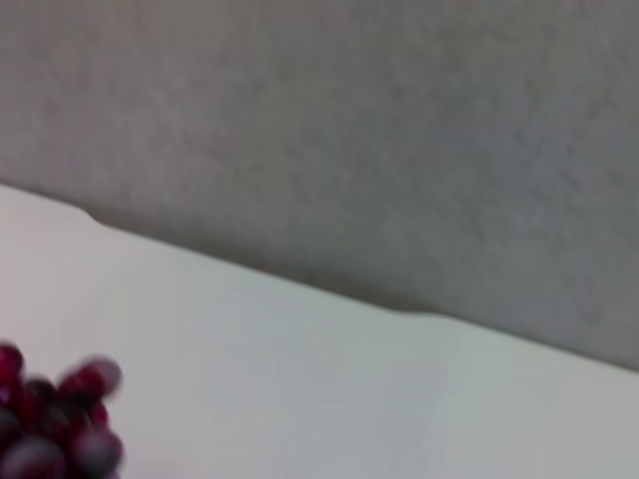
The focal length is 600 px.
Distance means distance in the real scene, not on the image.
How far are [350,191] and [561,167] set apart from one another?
0.595 ft

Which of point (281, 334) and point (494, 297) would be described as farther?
point (494, 297)

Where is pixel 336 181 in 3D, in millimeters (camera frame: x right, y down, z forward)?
(10, -56, 563)

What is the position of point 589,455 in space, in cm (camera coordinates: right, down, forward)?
(18.1, 14.8, 42.1)

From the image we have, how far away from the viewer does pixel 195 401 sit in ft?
1.310

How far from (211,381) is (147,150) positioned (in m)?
0.296

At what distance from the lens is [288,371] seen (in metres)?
0.451

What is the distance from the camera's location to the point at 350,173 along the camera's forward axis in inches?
21.88

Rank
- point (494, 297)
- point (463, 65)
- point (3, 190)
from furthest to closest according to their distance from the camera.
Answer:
1. point (3, 190)
2. point (494, 297)
3. point (463, 65)

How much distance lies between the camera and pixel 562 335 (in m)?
0.545

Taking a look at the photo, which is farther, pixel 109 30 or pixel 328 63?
pixel 109 30

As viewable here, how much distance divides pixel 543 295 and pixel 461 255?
0.256 ft

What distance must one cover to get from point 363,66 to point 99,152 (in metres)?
0.304

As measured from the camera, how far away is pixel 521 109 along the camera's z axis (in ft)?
1.609

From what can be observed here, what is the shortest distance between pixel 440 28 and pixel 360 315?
0.831ft

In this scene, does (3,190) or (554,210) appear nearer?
(554,210)

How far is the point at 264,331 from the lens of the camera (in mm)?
497

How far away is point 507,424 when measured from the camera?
0.437 meters

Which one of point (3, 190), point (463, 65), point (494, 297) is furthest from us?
point (3, 190)

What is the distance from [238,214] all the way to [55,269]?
0.175 meters

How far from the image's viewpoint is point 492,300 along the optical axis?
553 millimetres

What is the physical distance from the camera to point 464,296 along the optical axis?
56.0cm

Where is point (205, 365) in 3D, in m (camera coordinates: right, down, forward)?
(-0.088, 0.091, 0.440)
